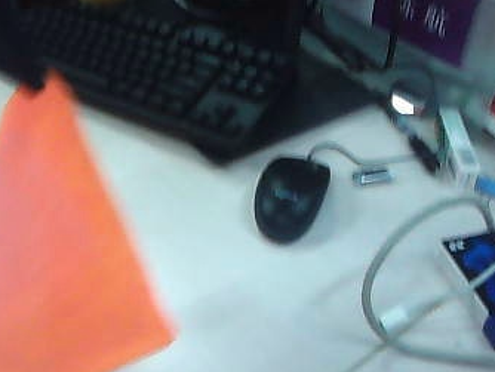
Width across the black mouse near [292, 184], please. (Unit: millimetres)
approximately 59 mm
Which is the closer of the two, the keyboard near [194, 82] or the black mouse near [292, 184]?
the black mouse
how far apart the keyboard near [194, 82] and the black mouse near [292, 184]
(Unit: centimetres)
approximately 16.8 cm
